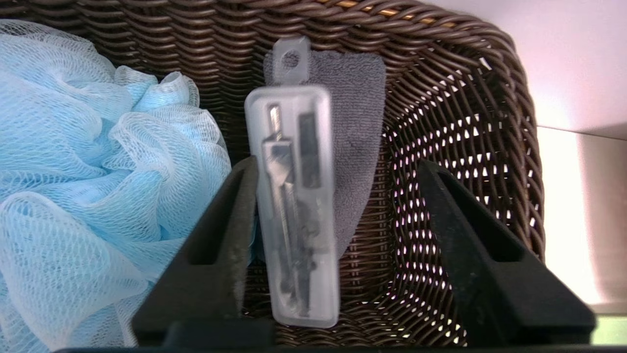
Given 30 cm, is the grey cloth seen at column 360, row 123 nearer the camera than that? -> yes
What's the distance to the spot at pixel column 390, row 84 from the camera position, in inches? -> The camera is 8.1 in from the spot at pixel column 390, row 84.
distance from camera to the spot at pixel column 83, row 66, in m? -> Somewhere near 0.106 m.
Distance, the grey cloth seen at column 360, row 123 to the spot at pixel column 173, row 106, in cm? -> The distance is about 9.2 cm.
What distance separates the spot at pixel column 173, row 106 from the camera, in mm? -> Looks like 128 mm.
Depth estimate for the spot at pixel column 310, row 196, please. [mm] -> 153 mm.
